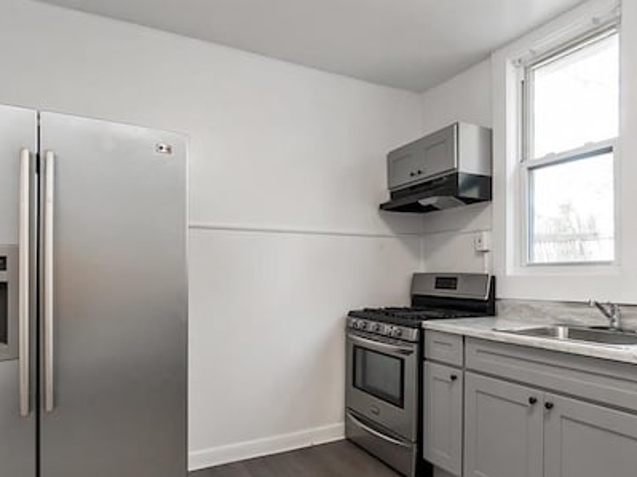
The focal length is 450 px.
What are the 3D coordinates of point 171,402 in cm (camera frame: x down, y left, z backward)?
(70, 61, -189)

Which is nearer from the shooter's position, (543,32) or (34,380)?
(34,380)

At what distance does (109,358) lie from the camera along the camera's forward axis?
180 cm

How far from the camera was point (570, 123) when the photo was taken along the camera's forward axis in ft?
8.61

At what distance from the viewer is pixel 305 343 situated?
314cm

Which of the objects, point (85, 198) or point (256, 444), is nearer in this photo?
point (85, 198)

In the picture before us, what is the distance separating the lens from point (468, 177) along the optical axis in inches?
113

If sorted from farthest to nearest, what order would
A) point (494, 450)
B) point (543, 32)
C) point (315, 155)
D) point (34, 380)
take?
1. point (315, 155)
2. point (543, 32)
3. point (494, 450)
4. point (34, 380)

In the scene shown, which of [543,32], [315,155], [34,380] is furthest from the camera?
[315,155]

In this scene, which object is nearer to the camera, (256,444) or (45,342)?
(45,342)

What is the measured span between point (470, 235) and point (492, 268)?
32 centimetres

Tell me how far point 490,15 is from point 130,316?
2474 mm

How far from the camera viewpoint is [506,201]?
9.34ft

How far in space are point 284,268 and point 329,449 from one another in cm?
129

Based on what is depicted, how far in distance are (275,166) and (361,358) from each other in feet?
4.79

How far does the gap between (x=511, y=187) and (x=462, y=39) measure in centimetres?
98

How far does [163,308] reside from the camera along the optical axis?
6.28 ft

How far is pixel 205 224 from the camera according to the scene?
2.90 meters

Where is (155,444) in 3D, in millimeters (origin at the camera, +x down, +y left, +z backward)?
(859, 668, -1844)

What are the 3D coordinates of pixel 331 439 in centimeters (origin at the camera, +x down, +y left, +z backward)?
(147, -10, -314)

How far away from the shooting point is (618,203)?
223 cm

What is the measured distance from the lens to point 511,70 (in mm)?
2914

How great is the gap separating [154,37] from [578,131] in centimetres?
260
